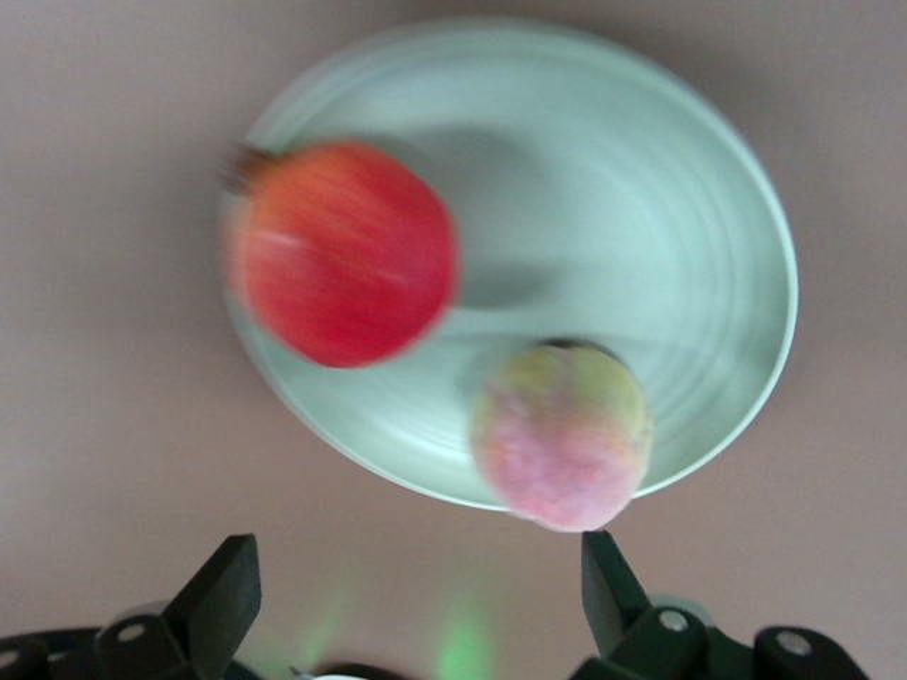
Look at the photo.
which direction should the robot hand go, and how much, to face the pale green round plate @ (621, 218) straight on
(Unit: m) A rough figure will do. 0.07m right, 0.10m up
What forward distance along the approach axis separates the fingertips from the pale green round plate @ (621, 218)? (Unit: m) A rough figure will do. about 0.05m
